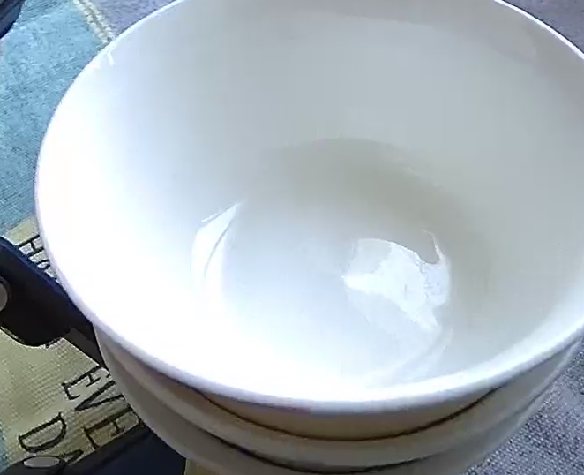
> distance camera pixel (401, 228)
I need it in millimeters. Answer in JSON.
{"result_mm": 147}
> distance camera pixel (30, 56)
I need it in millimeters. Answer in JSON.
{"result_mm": 268}
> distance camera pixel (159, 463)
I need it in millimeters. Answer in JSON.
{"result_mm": 115}
